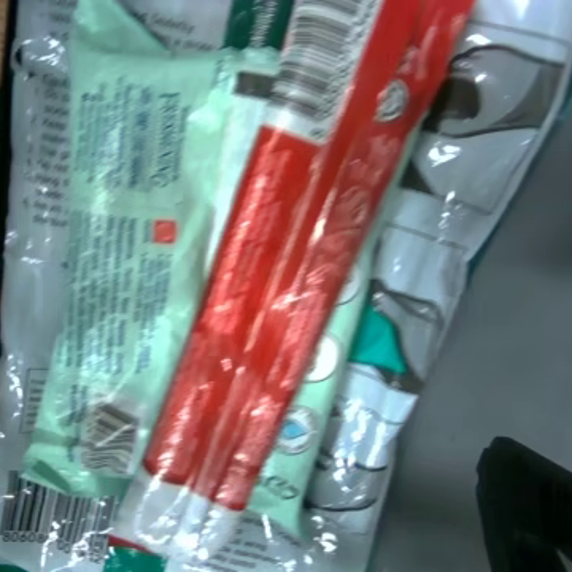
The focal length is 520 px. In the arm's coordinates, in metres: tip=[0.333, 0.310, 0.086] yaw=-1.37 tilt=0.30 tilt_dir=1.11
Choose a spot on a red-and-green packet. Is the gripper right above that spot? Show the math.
Red-and-green packet: pixel (256, 320)
Spot straight below the gripper: (232, 402)
Offset right in the image ≈ 0.004 m
Offset up in the image ≈ 0.021 m
Image right, in the arm's axes = (cos(yaw), sin(yaw)) = (cos(-1.37), sin(-1.37)) = (0.199, -0.980)
Image up, in the arm's axes = (-sin(yaw), cos(yaw)) = (0.980, 0.199)
Move = offset right · image right + offset up · image up = 0.004 · (0.199, -0.980) + 0.021 · (0.980, 0.199) = (0.021, 0.000) m
New position = tip + move = (0.333, 0.310) + (0.021, 0.000) = (0.354, 0.310) m
Length of the move = √(0.021² + 0.000²) = 0.021 m
Lined up (within 0.02 m)? 0.021 ≥ 0.02, so no
